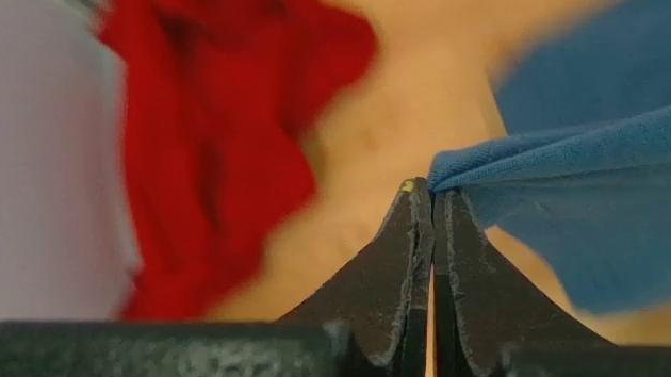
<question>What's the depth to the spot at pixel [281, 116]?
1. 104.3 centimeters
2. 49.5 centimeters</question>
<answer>2. 49.5 centimeters</answer>
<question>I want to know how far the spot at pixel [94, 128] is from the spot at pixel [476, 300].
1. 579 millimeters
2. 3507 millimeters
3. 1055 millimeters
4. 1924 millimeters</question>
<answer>1. 579 millimeters</answer>
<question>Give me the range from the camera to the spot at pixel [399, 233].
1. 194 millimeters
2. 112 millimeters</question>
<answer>2. 112 millimeters</answer>
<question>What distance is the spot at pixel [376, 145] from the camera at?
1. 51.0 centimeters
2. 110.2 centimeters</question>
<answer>1. 51.0 centimeters</answer>
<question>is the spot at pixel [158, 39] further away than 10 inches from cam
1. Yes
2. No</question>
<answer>1. Yes</answer>
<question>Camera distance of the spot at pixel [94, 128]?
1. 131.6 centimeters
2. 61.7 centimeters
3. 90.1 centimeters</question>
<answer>2. 61.7 centimeters</answer>
